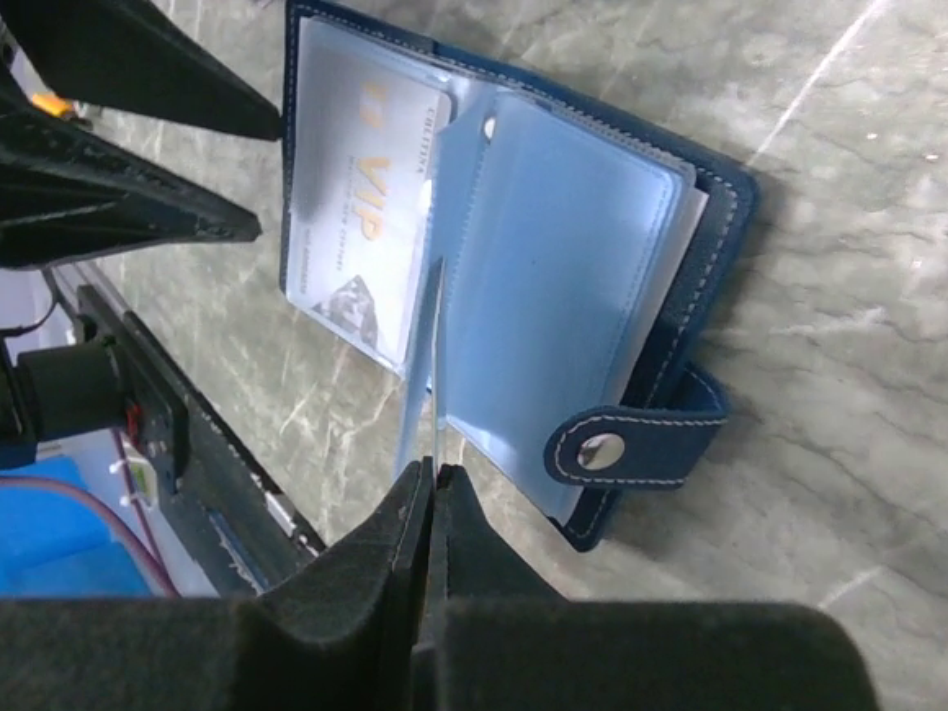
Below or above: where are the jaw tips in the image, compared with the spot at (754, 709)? Above
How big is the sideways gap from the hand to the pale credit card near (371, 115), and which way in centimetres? Left 2.1 cm
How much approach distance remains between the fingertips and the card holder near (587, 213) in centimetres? About 4.7 cm
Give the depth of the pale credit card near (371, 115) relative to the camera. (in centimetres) About 20.3 cm
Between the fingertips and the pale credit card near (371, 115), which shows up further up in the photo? The pale credit card near (371, 115)
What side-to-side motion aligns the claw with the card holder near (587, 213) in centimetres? Right 3.2 cm
